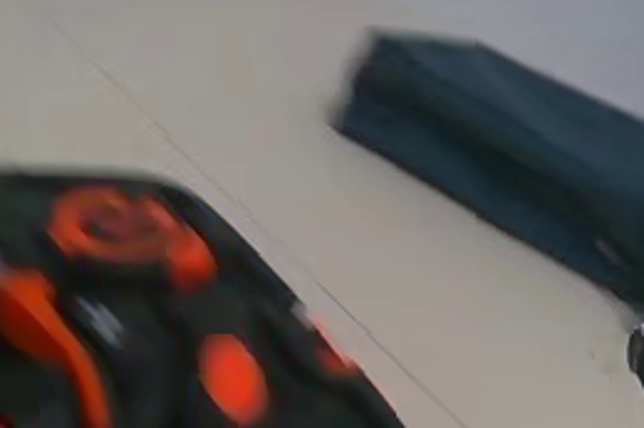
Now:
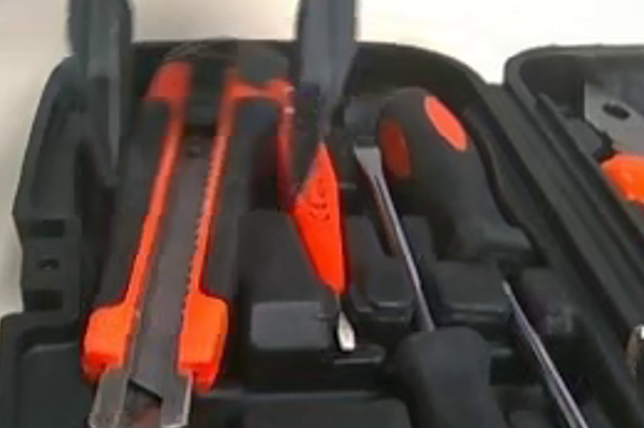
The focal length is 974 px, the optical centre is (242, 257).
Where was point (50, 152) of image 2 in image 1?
out of view
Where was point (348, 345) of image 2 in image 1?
out of view
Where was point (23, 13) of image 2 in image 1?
out of view
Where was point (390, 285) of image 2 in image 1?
out of view
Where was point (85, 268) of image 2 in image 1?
out of view
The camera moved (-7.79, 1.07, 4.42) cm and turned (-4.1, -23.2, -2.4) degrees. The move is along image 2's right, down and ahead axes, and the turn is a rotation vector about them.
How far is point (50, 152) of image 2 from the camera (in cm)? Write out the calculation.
Same point in image 1: out of view, so can't triangulate
Estimated depth ≈ 26.8 cm
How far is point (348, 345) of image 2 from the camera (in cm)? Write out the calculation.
Same point in image 1: out of view, so can't triangulate
Estimated depth ≈ 23.0 cm
